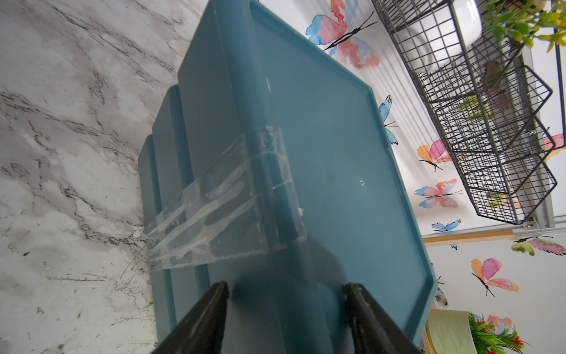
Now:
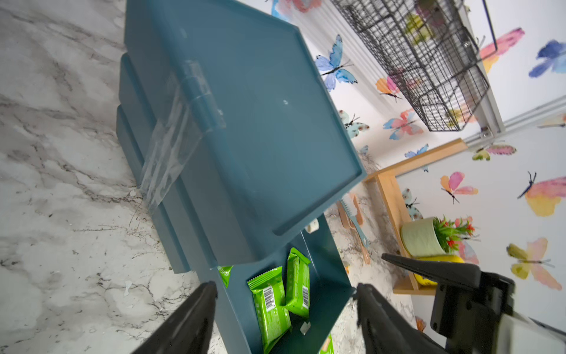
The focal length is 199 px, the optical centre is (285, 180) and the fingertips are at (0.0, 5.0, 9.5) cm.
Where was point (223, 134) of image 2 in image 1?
[303, 252]
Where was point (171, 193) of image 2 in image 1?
[185, 268]
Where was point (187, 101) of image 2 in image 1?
[255, 186]
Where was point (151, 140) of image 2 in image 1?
[179, 195]
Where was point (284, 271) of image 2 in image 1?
out of view
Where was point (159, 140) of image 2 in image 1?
[190, 203]
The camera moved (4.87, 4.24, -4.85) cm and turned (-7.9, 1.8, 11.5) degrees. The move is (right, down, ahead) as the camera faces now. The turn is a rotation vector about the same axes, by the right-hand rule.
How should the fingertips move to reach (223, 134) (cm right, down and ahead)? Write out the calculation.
In image 1: (303, 252)
Lens distortion: small
With the camera's turn undone = (303, 252) rotated by (7.9, -1.8, -11.5) degrees = (307, 218)
Disparity in x = 307 − 223 = 84 px
Pixels from centre = 307 − 285 = 22 px
Depth = (focal length × move right − pixels from centre × move ahead) / disparity = (199 × 4.87 − 22 × (-4.85)) / 84 = (969.13 − (-106.7)) / 84 = 1075.83 / 84 = 12.8 cm
Right of the camera ≈ -4.0 cm
Down from the camera ≈ -2.8 cm
Offset = (right, down, depth) − fingertips = (-4.0, -2.8, 12.8) − (0.0, 5.0, 9.5) = (-4.0, -7.8, 3.3) cm
Between the fingers? no
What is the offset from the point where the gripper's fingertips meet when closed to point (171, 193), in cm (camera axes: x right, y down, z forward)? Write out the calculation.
In image 1: (185, 268)
Lens distortion: small
With the camera's turn undone = (185, 268) rotated by (7.9, -1.8, -11.5) degrees = (199, 256)
Disparity in y = 256 − 193 = 63 px
Pixels from centre = 256 − 180 = 76 px
Depth = (focal length × move down − pixels from centre × move ahead) / disparity = (199 × 4.24 − 76 × (-4.85)) / 63 = (843.76 − (-368.6)) / 63 = 1212.36 / 63 = 19.2 cm
Right of the camera = (x − centre x) × depth / focal length = (171 − 285) × 19.2 / 199 = -11.0 cm
Down from the camera = (y − centre y) × depth / focal length = (193 − 180) × 19.2 / 199 = 1.3 cm
Offset = (right, down, depth) − fingertips = (-11.0, 1.3, 19.2) − (0.0, 5.0, 9.5) = (-11.0, -3.7, 9.7) cm
Between the fingers? no
